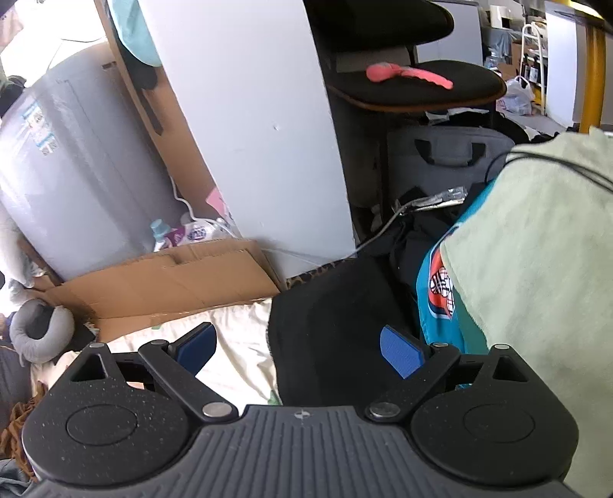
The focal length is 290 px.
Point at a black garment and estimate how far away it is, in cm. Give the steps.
Position in the image: (326, 324)
Edge pixels: (272, 357), (407, 320)
Apparent span = √((407 - 272)² + (357 - 320)²) = 140 px
True span ≈ 28.1 cm
Depth = focal length × true span / apparent span = 290 × 28.1 / 140 = 58.2 cm
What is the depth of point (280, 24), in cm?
32.5
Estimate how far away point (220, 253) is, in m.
0.601
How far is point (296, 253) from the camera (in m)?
0.683
